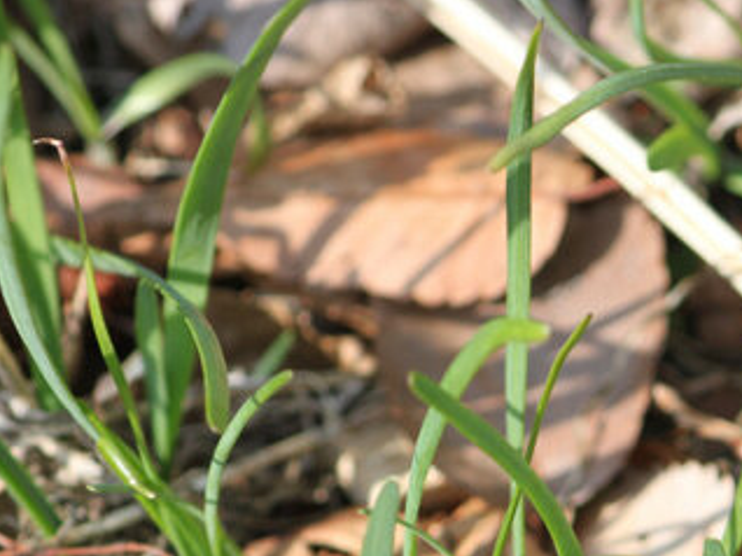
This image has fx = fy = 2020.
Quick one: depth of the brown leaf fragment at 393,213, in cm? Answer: 35.5
